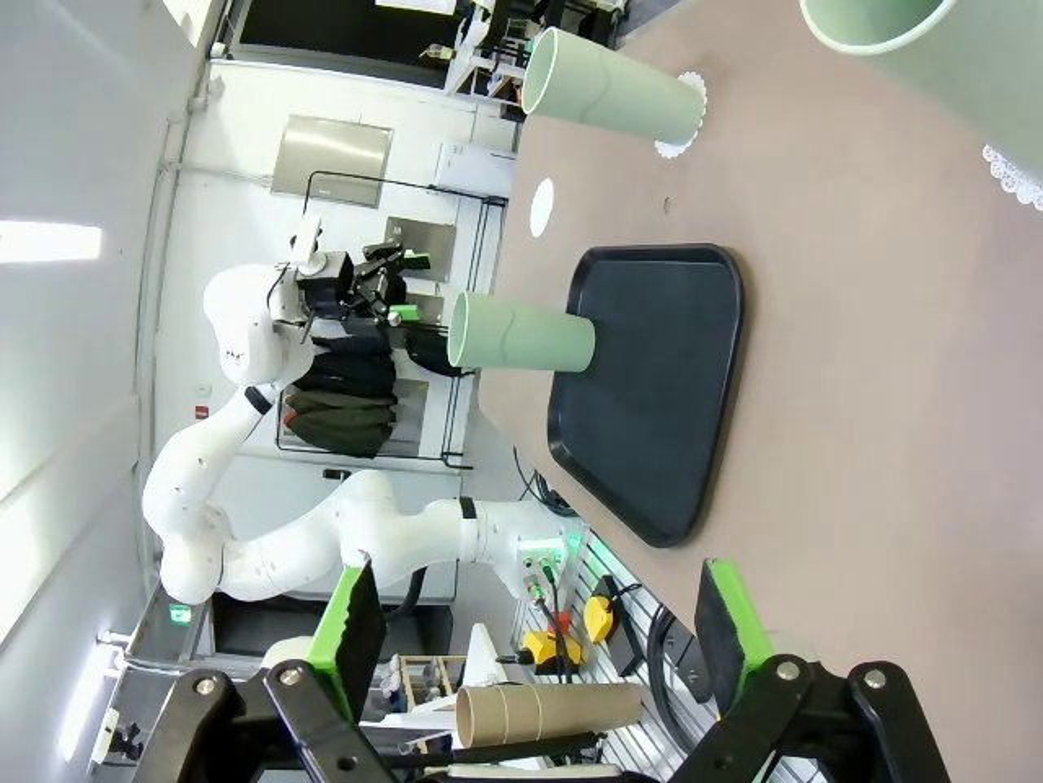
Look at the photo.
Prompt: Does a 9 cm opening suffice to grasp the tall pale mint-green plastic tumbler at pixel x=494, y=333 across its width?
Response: Yes.

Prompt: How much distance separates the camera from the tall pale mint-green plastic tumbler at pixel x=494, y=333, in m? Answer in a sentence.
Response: The tall pale mint-green plastic tumbler at pixel x=494, y=333 sits 0.627 m from the camera.

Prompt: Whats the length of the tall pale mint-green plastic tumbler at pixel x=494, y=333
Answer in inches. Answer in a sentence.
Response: At its longest, the tall pale mint-green plastic tumbler at pixel x=494, y=333 measures roughly 6.6 in.

